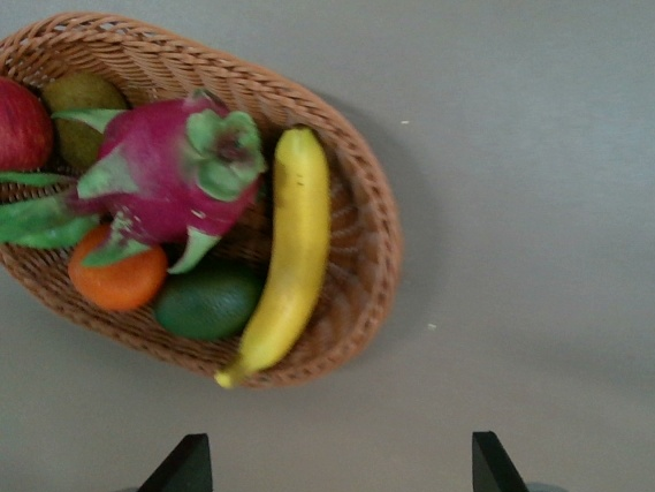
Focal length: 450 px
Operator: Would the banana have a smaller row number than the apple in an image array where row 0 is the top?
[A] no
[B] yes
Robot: A
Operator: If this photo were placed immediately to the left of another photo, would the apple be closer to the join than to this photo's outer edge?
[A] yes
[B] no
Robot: B
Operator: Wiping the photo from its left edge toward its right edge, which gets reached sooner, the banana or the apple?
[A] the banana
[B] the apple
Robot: B
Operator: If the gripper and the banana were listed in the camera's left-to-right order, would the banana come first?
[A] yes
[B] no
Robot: A
